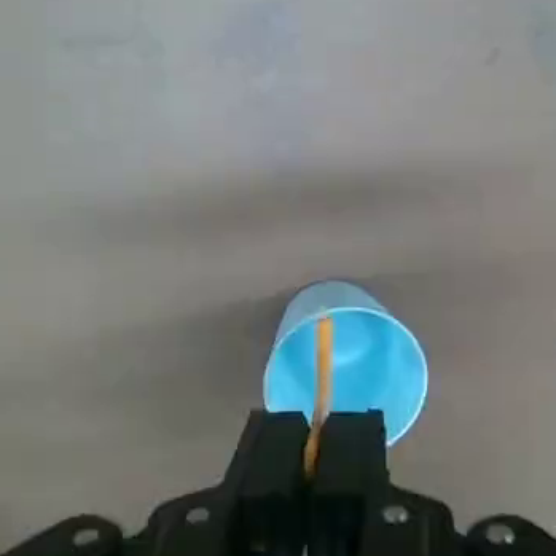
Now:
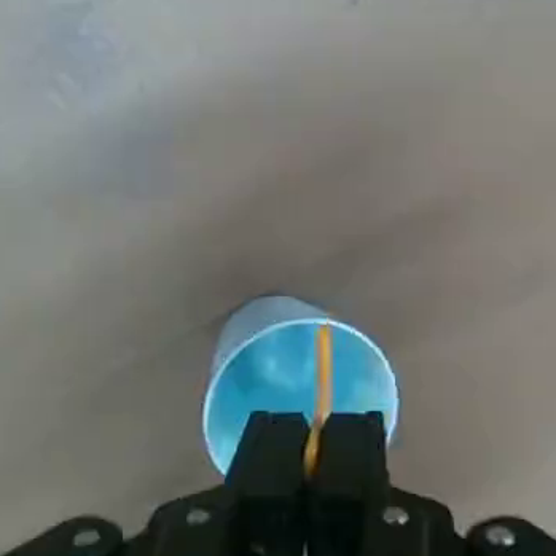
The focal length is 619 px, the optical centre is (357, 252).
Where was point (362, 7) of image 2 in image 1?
[485, 82]
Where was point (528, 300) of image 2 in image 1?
out of view
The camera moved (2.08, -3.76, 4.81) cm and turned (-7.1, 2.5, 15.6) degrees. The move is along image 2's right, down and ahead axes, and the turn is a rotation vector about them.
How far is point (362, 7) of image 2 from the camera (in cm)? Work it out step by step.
In image 1: (485, 82)
Lens distortion: small
Corrected for the turn = (485, 82) rotated by (7.1, -2.5, -15.6) degrees = (400, -28)
Shift in x = 400 - 362 = 38 px
Pixels from centre = 400 - 357 = 43 px
Depth = (focal length × move right - pixels from centre × move ahead) / shift = (619 × 2.08 - 43 × 4.81) / 38 = (1287.52 - 206.83) / 38 = 1080.69 / 38 = 28.4 cm
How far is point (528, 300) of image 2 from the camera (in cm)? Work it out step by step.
In image 1: out of view, so can't triangulate
Depth by eye ≈ 34.6 cm
